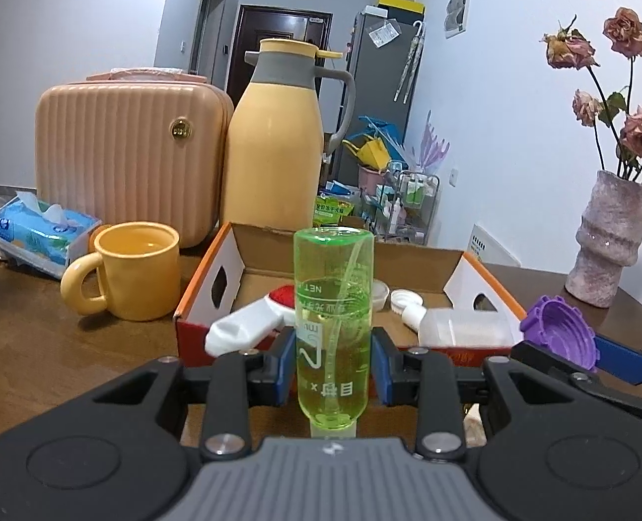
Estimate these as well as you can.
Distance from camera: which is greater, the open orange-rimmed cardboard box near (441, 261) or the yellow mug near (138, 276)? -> the open orange-rimmed cardboard box
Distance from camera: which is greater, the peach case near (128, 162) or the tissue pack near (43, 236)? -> the peach case
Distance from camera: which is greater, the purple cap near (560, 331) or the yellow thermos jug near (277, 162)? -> the yellow thermos jug
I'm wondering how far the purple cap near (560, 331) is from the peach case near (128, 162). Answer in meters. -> 0.510m
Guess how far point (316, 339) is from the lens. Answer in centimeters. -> 13.6cm
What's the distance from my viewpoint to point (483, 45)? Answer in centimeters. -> 152.2cm
